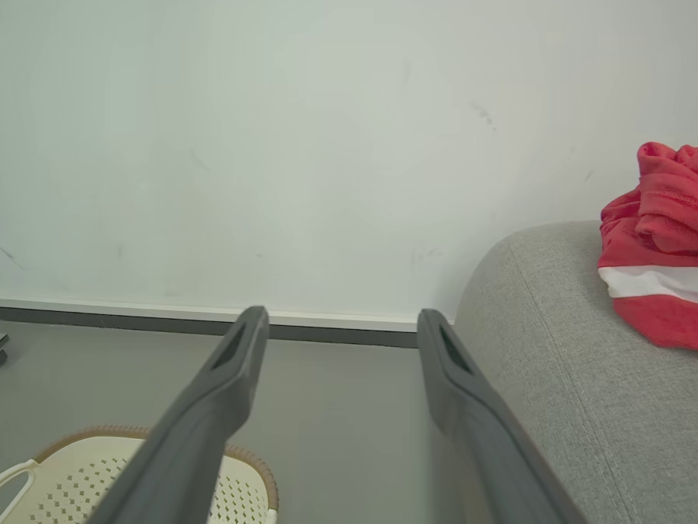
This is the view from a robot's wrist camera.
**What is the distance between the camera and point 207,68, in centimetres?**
54.0 centimetres

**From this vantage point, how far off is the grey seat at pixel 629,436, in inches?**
8.3 inches

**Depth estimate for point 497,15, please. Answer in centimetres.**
46.8 centimetres

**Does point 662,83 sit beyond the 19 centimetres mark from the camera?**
yes

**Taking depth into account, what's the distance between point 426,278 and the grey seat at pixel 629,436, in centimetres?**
46.2 centimetres

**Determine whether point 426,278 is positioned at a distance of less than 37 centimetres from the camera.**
no

